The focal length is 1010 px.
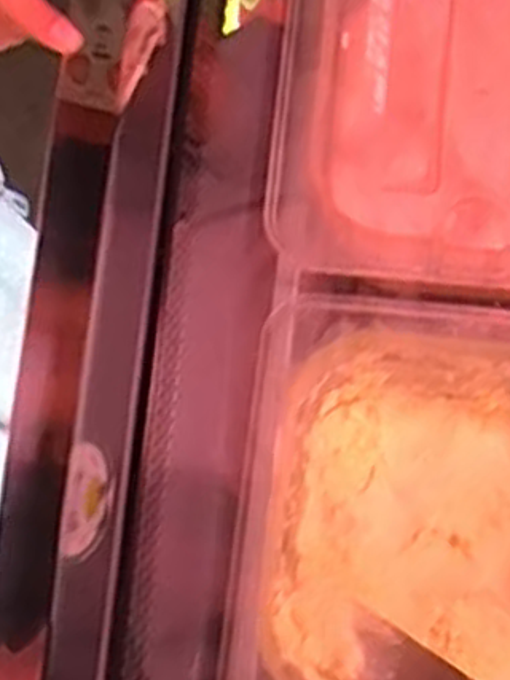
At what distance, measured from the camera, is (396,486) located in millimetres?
428

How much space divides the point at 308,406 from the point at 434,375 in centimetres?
5.4

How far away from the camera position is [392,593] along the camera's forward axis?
407 mm

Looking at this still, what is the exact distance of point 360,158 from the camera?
0.461 m

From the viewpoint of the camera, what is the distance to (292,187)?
40.3 centimetres

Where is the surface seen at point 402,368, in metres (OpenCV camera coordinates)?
(0.063, 0.012, 0.425)

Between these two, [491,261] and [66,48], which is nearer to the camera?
[491,261]

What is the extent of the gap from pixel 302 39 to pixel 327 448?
172mm

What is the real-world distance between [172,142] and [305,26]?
0.275 feet

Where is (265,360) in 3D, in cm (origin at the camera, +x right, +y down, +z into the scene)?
(0.4, 0.8, 39.6)

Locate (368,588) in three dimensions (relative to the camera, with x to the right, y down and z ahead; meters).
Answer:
(0.047, 0.103, 0.409)

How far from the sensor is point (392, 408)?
45.2 cm

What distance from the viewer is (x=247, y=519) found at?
37.8cm

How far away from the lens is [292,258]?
40.3cm

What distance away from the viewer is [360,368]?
0.423 meters

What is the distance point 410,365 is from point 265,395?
0.224ft

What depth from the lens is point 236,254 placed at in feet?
1.458

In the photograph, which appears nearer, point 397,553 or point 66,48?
point 397,553

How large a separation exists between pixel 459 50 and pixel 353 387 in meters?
0.145

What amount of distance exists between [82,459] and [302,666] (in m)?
0.118
